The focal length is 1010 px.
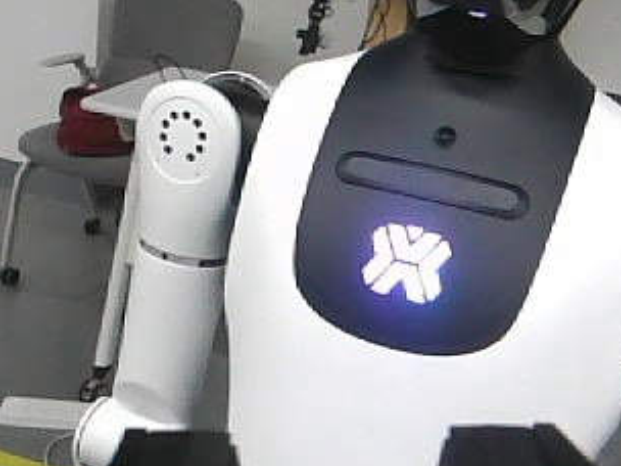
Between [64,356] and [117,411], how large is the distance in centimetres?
197.5

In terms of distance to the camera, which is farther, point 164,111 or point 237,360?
point 164,111

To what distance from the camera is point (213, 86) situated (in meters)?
0.81

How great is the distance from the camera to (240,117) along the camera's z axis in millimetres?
803

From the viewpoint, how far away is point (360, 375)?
69.5cm

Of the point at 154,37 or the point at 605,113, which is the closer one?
the point at 605,113

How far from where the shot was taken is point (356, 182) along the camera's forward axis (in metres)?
0.71

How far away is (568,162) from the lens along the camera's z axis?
69.0 cm

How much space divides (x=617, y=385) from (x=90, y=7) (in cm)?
328.0

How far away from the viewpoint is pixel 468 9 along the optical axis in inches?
27.86

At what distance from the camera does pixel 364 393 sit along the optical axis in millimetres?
697

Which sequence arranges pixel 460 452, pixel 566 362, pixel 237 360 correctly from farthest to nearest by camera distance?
1. pixel 237 360
2. pixel 566 362
3. pixel 460 452

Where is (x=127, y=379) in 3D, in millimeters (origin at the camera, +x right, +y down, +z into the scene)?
(-162, 129, 895)

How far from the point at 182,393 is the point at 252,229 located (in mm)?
231

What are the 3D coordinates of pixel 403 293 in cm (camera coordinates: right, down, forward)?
(6.3, 4.1, 67.8)

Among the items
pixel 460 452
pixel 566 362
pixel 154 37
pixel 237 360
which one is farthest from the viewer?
pixel 154 37

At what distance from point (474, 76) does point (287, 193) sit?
0.16 meters

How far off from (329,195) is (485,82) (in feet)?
0.46

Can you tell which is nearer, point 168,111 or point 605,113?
point 605,113

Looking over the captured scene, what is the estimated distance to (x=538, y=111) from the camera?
709 mm

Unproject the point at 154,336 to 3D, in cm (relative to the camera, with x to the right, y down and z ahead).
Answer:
(-13.7, 9.0, 88.3)

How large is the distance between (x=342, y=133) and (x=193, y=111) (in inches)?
5.55

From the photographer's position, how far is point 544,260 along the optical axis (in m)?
0.67
